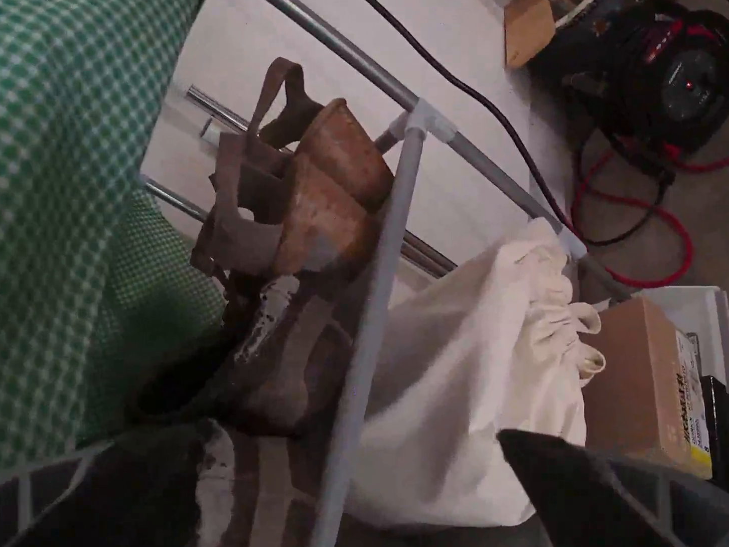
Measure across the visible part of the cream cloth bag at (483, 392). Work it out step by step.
True size ≈ 20.9 cm
Edge pixels: (451, 525), (523, 228)
Apparent size = √((523 - 451)² + (525 - 228)²) = 306 px
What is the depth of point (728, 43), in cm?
81.0
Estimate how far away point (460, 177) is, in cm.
90.7
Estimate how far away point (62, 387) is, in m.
0.144
